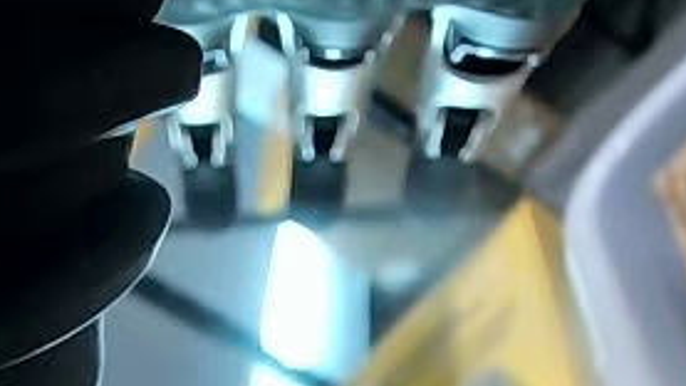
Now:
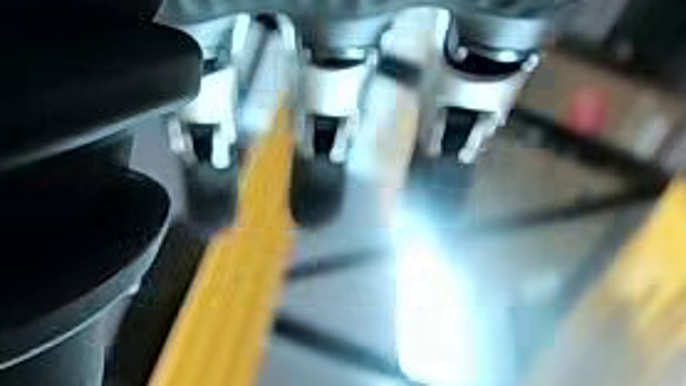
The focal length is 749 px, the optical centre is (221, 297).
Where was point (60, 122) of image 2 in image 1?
on the gripper
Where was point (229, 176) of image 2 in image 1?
on the gripper
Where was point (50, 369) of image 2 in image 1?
on the gripper
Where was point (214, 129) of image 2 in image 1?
on the gripper
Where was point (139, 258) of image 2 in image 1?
on the gripper
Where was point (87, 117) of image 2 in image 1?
on the gripper
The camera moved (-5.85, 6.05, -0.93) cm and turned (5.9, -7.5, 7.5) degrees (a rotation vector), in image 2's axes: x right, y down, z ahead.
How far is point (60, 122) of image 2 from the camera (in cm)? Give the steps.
Same point in image 1: it moves with the camera, so can't triangulate
Depth ≈ 5.3 cm
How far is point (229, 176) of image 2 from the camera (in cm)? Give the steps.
Same point in image 1: it moves with the camera, so can't triangulate
Depth ≈ 16.7 cm
